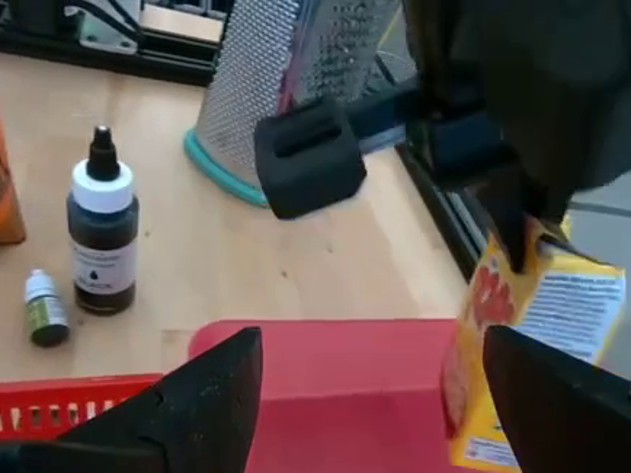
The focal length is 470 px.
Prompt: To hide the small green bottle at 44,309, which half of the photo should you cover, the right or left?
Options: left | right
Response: left

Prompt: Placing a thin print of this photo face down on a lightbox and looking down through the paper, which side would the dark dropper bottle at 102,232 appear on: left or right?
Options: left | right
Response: right

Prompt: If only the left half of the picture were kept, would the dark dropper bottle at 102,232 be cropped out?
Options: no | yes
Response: no

